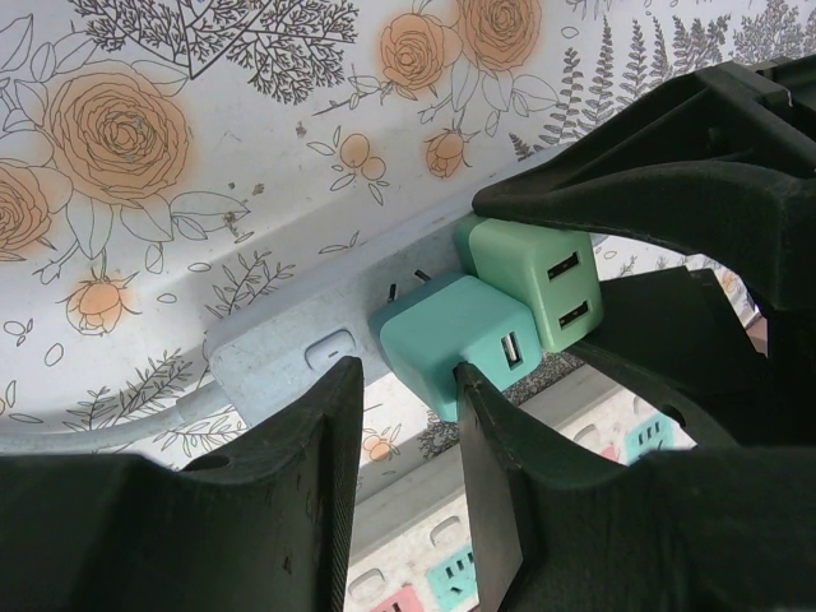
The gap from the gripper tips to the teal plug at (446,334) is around 16 mm.
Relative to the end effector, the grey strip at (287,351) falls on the left.
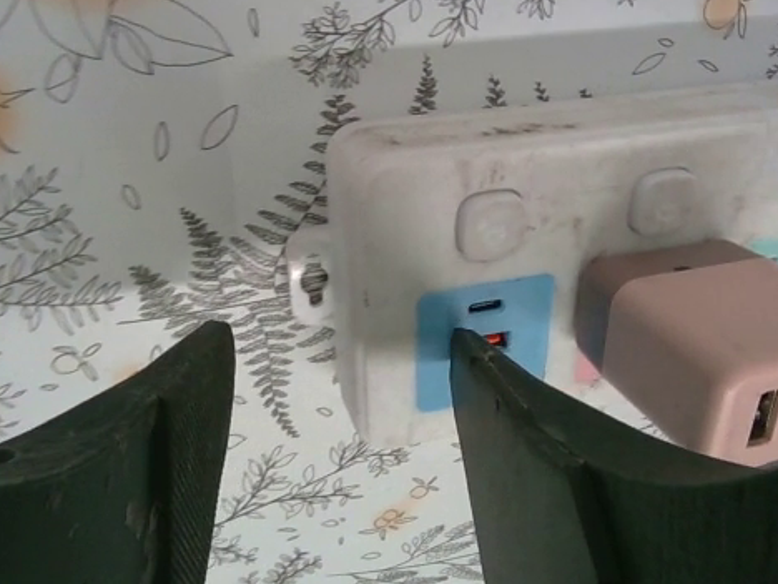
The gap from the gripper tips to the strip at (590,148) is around 69 mm.
